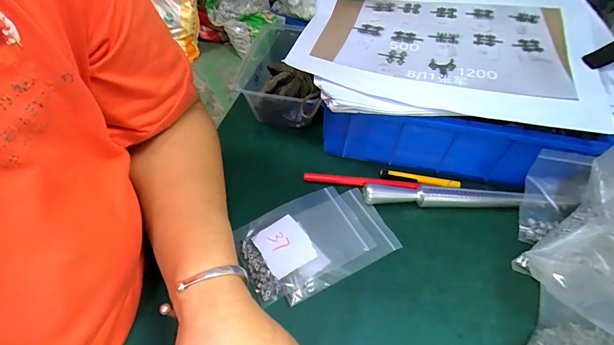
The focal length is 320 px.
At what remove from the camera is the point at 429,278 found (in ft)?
0.979

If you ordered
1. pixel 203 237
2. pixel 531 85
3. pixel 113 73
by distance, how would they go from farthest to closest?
pixel 531 85, pixel 203 237, pixel 113 73

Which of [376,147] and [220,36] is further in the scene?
[220,36]

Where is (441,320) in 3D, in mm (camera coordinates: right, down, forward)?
(117, 128, 276)

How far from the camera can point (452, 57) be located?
33.1 centimetres

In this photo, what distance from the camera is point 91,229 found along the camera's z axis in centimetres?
18.4

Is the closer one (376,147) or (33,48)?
(33,48)

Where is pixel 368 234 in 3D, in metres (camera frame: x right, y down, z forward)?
(0.061, 0.061, 0.315)

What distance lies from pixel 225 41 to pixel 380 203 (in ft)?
6.946

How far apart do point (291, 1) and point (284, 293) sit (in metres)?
2.490

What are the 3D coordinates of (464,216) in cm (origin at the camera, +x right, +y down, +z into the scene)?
(16.9, 4.8, 34.2)

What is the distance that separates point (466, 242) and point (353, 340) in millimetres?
152

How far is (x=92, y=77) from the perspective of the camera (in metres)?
0.180

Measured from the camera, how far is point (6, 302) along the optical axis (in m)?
0.151

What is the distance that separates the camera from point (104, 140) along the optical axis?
0.193 m

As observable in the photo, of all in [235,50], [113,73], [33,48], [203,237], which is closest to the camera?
[33,48]

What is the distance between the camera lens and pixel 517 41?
334mm

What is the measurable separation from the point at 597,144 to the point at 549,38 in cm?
11.6

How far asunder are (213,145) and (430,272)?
0.765ft

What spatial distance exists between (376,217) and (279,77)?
20.5 cm

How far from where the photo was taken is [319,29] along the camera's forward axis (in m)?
0.473

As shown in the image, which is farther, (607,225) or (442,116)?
(442,116)

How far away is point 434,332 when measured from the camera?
27.0 cm
